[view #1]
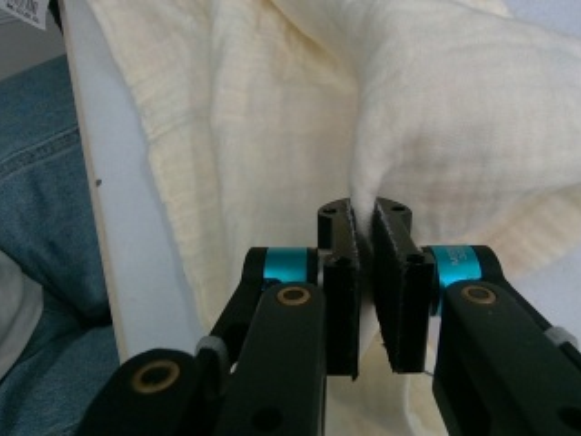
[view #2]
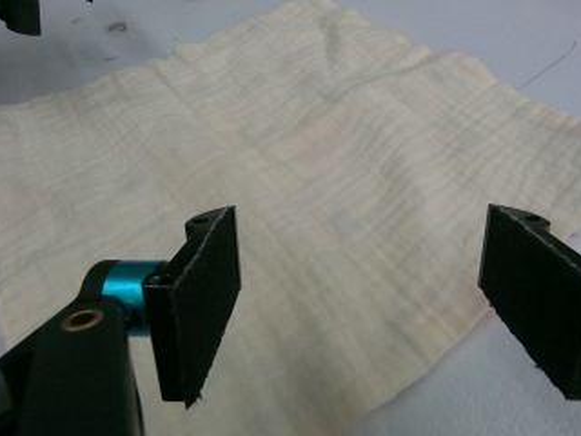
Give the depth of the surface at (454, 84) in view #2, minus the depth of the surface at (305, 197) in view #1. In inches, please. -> 3.3 inches
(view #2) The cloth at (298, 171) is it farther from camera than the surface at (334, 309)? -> yes
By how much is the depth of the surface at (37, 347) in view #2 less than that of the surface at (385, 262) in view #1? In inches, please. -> 0.9 inches
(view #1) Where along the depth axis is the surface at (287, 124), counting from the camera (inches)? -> around 6.6 inches
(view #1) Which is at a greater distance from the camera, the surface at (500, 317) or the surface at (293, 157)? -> the surface at (293, 157)
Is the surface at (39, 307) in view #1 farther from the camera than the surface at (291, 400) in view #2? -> yes
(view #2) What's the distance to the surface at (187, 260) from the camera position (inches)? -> around 3.1 inches
